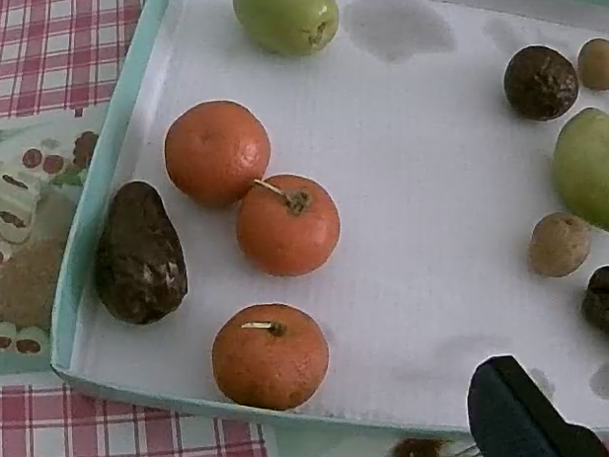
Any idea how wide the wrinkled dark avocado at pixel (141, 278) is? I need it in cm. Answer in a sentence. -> In reality, the wrinkled dark avocado at pixel (141, 278) is 2.9 cm wide.
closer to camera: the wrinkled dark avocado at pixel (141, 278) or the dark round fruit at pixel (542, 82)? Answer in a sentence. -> The wrinkled dark avocado at pixel (141, 278) and the dark round fruit at pixel (542, 82) differ in depth, and the closer of them is the wrinkled dark avocado.
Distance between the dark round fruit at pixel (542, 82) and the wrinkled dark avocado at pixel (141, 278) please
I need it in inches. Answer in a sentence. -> A straight line from the dark round fruit at pixel (542, 82) to the wrinkled dark avocado at pixel (141, 278) would be 7.4 in long.
